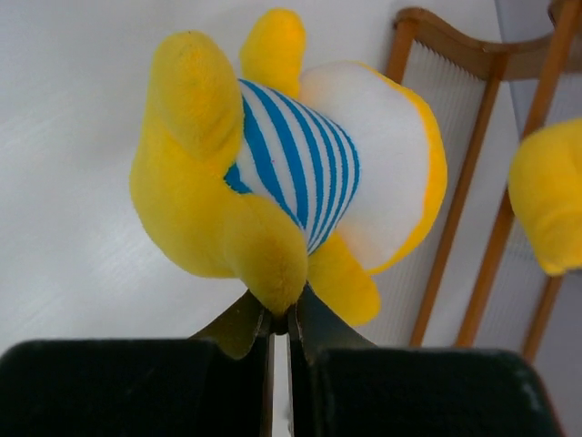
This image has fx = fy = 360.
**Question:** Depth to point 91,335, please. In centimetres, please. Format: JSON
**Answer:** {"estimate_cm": 31}

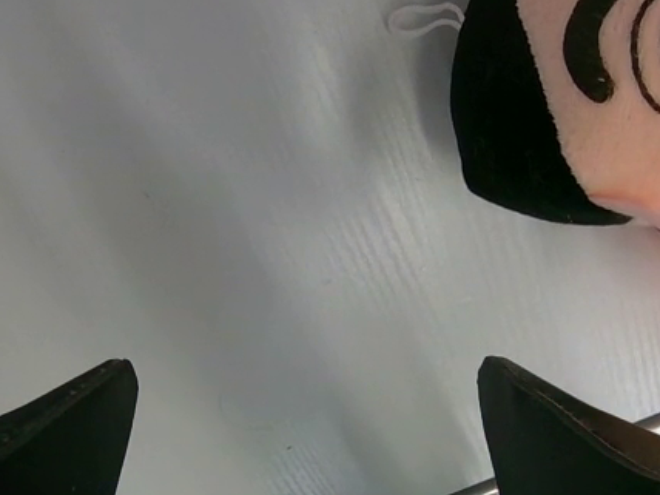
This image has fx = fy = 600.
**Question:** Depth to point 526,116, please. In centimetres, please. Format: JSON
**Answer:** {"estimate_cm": 17}

